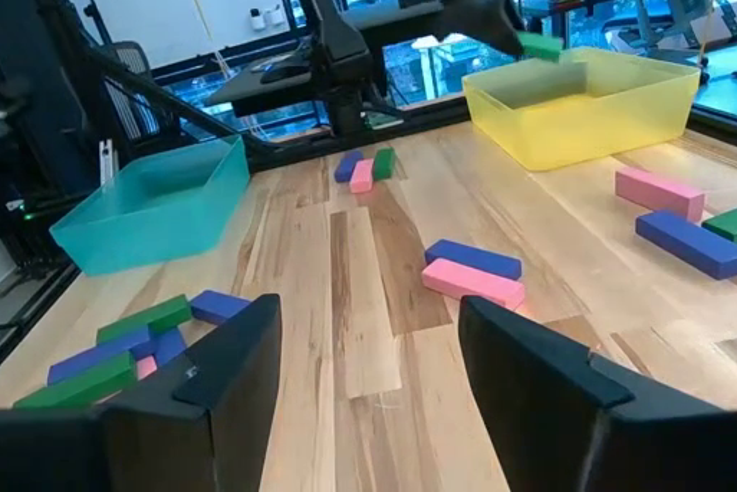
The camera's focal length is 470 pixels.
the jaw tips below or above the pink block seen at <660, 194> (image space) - below
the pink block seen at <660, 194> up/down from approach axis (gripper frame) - down: 4.7cm
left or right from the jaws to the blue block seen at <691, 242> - right
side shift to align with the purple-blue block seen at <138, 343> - left: 16.3cm
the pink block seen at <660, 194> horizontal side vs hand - right
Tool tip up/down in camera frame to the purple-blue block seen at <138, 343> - down
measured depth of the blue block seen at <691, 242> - 32.2cm
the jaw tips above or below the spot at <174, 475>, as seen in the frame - above
